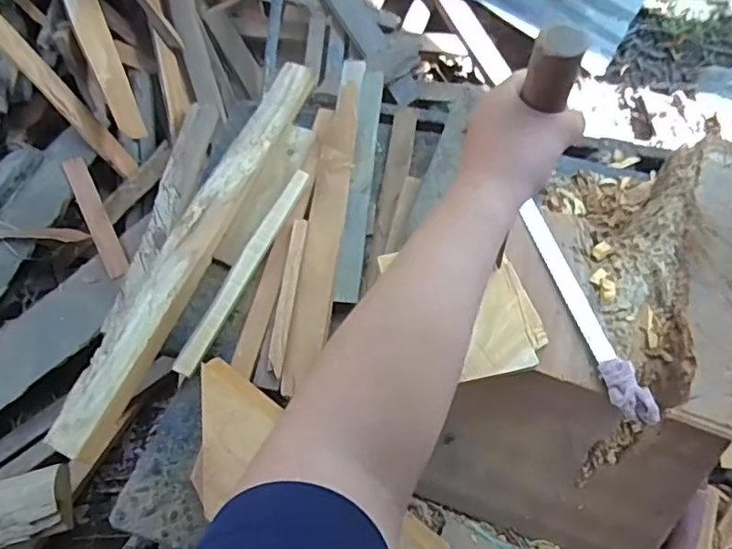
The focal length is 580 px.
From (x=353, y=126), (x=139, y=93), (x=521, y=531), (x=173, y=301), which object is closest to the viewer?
(x=521, y=531)

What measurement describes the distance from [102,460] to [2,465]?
0.20 meters

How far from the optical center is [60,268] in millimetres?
1400

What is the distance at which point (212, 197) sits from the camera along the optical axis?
801 millimetres

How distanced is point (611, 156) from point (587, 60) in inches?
35.43

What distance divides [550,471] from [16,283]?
119.2 centimetres

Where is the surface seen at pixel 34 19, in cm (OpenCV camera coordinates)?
(-79.2, -60.7, 140.1)

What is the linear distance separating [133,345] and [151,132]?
86.7 centimetres

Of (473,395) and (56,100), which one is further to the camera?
(56,100)

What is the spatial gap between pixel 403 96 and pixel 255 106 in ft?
2.23

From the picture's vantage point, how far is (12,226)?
1.27 m

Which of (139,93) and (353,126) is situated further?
(139,93)

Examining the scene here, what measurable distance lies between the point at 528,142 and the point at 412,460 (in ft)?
0.75

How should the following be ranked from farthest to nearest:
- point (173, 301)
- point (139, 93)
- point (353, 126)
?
point (139, 93), point (353, 126), point (173, 301)

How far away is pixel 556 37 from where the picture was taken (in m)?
0.37

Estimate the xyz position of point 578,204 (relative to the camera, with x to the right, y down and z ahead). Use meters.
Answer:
(0.290, -0.095, 0.804)

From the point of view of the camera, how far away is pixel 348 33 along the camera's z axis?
147.2cm

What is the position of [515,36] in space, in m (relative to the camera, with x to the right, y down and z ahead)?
(0.414, -0.657, 1.644)

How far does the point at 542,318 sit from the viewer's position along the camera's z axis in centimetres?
57.7

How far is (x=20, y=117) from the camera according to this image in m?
1.37

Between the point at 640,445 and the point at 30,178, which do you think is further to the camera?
the point at 30,178

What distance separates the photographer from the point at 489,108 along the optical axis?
1.358ft

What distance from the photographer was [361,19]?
58.08 inches
